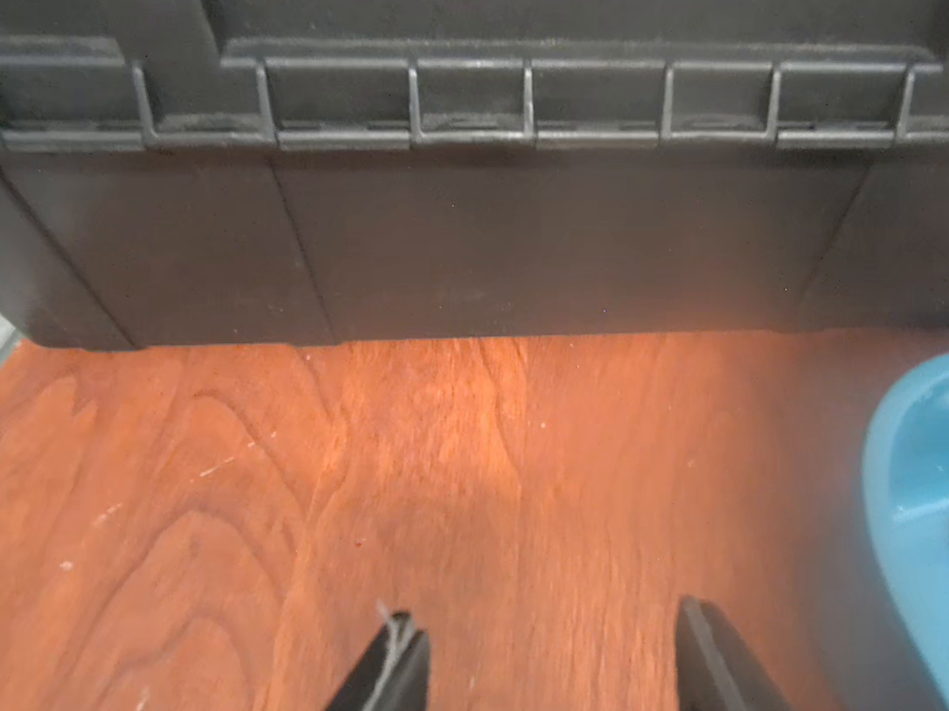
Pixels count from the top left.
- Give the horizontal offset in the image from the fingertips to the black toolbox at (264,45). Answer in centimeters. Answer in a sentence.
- Laterally, the black toolbox at (264,45) lies away from the gripper tips by 6.3 cm left.
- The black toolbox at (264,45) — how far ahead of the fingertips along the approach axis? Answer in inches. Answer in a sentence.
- For the fingertips to be even with the black toolbox at (264,45), the arm must advance 2.8 in.
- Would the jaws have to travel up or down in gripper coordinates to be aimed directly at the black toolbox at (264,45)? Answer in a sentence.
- For pointing at the black toolbox at (264,45), the required vertical shift in the tool frame is up.
